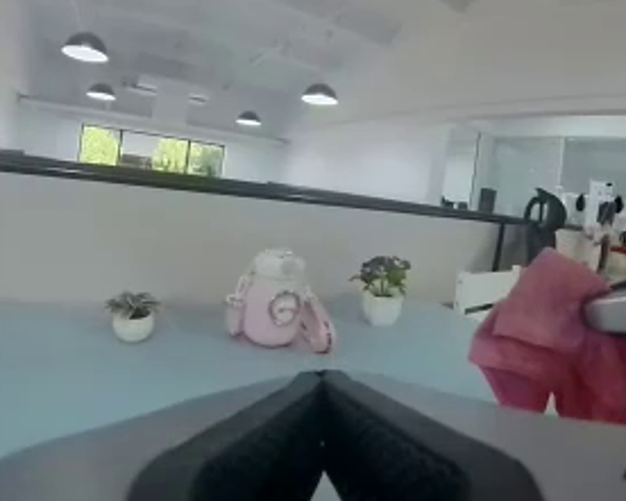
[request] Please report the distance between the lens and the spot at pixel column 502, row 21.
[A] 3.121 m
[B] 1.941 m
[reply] [A]
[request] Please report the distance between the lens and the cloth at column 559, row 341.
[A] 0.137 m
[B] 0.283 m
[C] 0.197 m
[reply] [C]
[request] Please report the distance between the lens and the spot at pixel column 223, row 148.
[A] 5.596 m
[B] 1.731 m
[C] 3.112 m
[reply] [A]
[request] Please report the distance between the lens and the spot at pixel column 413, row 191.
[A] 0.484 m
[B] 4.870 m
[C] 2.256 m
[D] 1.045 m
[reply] [B]
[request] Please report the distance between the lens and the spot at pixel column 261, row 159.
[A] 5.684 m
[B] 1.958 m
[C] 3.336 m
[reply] [A]
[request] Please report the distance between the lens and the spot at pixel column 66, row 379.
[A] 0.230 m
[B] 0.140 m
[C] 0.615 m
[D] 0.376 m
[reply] [D]
